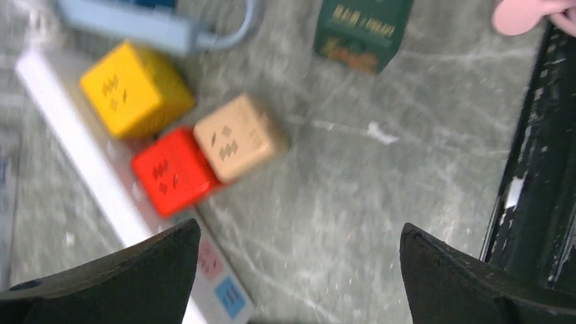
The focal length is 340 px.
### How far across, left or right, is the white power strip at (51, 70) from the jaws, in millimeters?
About 210 mm to the left.

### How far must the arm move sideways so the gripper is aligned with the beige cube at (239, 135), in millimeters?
Roughly 56 mm to the left.

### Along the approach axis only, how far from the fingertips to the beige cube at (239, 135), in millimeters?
Roughly 130 mm ahead of the tips.

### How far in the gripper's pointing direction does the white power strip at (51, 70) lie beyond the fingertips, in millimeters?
Approx. 164 mm.

